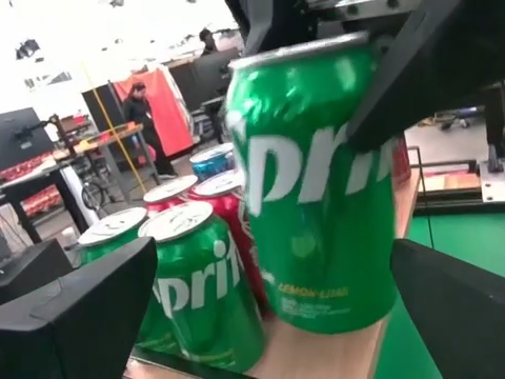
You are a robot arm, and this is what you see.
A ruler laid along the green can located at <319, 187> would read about 11.0 cm.
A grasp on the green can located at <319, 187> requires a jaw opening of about 5.5 cm.
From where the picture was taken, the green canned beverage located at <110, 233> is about 24.5 cm away.
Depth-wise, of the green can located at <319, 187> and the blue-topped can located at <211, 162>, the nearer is the green can.
